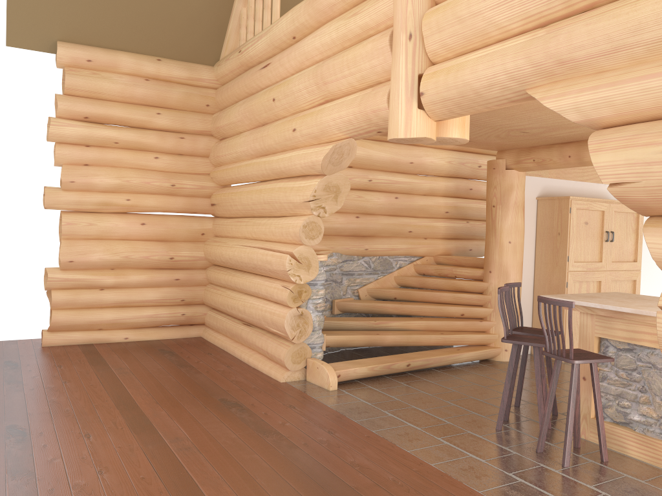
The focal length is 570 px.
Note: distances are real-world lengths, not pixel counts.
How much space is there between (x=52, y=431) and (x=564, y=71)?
16.0 feet

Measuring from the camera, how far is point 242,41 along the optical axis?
28.4ft

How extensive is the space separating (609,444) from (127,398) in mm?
4643

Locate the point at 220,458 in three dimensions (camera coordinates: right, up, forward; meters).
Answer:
(-0.87, -1.65, 4.50)

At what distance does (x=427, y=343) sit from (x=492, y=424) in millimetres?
2397

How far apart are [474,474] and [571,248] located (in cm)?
490

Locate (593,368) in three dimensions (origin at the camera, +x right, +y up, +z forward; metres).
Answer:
(2.13, -0.98, 4.65)

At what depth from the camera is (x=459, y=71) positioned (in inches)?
166

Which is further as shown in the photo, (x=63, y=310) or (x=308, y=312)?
(x=63, y=310)

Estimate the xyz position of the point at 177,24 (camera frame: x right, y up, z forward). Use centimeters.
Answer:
(-231, 336, 862)

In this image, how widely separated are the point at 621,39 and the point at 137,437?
15.1 ft

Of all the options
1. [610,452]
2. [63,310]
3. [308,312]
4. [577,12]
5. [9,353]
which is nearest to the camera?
[577,12]

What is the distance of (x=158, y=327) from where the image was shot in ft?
30.0

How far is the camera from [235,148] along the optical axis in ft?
27.1

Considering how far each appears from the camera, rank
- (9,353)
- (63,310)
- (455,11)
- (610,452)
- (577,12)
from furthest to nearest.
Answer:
(63,310), (9,353), (610,452), (455,11), (577,12)

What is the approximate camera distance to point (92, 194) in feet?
27.8

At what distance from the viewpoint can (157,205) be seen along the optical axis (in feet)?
29.4

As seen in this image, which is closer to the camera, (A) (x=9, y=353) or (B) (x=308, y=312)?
(B) (x=308, y=312)

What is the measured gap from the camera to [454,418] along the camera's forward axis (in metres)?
5.65

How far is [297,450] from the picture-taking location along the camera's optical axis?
15.4 feet

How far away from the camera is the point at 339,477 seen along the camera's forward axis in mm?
4213

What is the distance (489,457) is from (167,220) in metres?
6.26

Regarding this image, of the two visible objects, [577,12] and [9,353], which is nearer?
[577,12]
